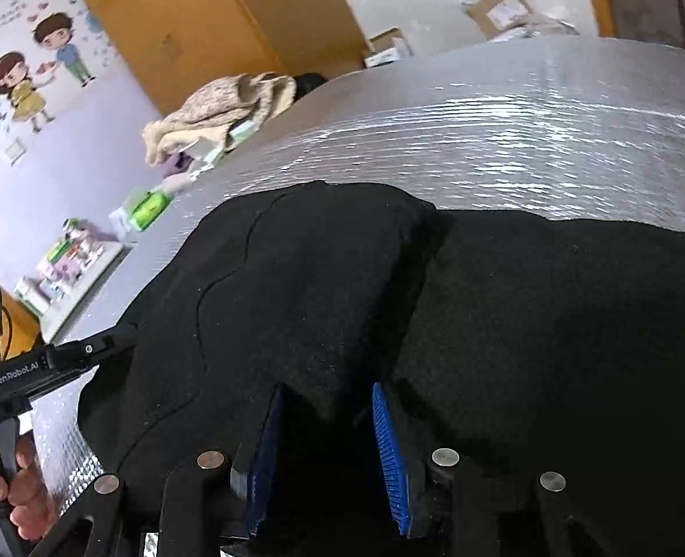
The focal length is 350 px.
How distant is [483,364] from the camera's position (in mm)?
113

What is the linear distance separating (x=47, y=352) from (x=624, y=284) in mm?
327

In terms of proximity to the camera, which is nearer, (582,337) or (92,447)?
(582,337)

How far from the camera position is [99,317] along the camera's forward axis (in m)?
0.333

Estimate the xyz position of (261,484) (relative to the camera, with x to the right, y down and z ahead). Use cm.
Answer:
(-1.9, 4.7, 7.1)

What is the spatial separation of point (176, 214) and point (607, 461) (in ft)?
1.573

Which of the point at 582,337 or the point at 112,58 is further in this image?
the point at 112,58

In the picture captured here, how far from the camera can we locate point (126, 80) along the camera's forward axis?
1242mm

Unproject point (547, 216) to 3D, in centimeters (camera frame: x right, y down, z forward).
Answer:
(10.3, -3.3, 15.7)

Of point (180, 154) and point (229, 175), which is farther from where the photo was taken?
point (180, 154)

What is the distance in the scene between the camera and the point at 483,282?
0.133m

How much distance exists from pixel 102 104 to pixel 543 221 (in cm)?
174.4

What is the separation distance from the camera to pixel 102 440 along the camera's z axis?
0.162 metres

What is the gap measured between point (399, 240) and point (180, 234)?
11.70 inches

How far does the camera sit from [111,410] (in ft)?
0.586

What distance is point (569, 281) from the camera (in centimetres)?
11.7

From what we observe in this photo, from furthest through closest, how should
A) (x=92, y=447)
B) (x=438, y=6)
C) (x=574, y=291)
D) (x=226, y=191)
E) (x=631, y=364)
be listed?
(x=438, y=6) → (x=226, y=191) → (x=92, y=447) → (x=574, y=291) → (x=631, y=364)

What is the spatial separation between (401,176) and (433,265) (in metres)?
0.110

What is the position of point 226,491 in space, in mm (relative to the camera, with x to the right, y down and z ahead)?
(-26, 47, 66)

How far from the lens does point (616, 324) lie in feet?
0.326

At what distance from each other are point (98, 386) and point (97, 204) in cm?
143.3

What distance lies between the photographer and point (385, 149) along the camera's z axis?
0.278 meters

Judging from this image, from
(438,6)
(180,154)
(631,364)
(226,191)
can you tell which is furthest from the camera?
(438,6)
